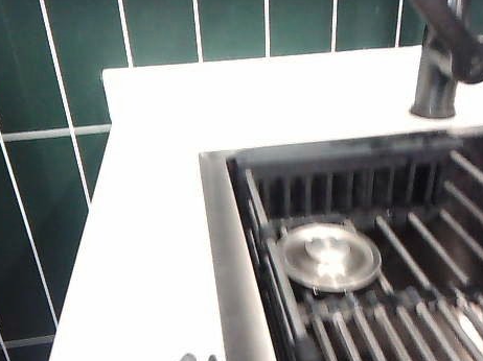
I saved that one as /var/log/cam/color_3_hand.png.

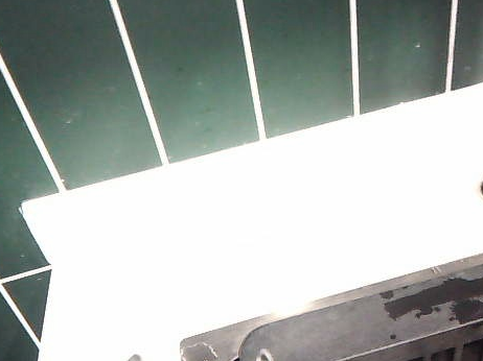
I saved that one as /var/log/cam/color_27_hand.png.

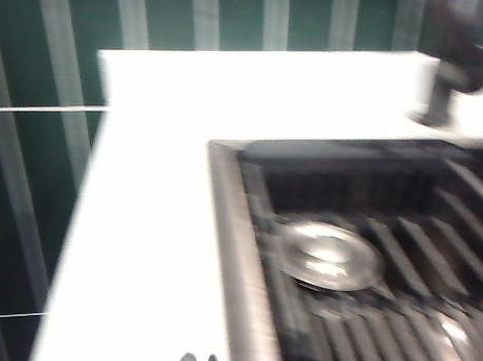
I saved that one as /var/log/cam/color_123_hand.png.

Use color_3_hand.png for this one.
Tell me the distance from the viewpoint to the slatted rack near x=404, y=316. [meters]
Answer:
Close to 0.345 metres.
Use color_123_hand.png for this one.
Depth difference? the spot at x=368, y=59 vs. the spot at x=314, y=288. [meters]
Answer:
The gap is 0.190 metres.
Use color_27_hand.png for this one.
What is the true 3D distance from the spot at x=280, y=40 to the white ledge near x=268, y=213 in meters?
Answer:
Somewhere around 0.138 metres.
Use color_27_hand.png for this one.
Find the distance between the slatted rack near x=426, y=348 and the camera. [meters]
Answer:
The depth is 0.270 metres.
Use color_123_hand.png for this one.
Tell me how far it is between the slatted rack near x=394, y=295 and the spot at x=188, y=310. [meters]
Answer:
Roughly 0.192 metres.
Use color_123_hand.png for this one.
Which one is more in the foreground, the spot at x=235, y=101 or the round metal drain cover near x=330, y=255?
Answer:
The round metal drain cover near x=330, y=255 is closest.
